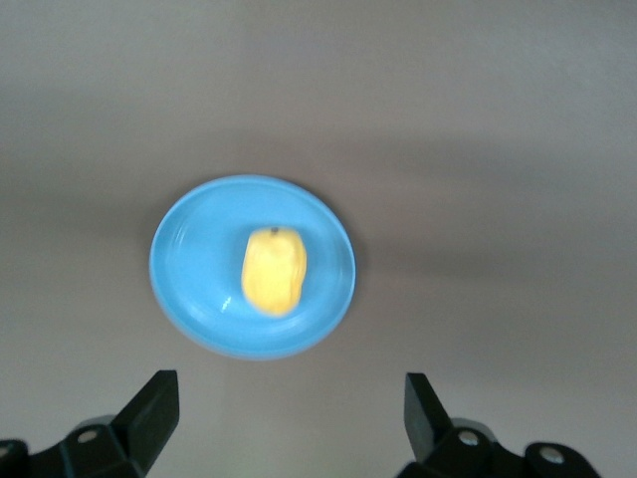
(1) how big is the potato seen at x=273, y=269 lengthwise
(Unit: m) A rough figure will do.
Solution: 0.08
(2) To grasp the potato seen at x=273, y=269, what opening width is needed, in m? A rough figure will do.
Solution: 0.06
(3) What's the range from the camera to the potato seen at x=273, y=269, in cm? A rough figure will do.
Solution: 35
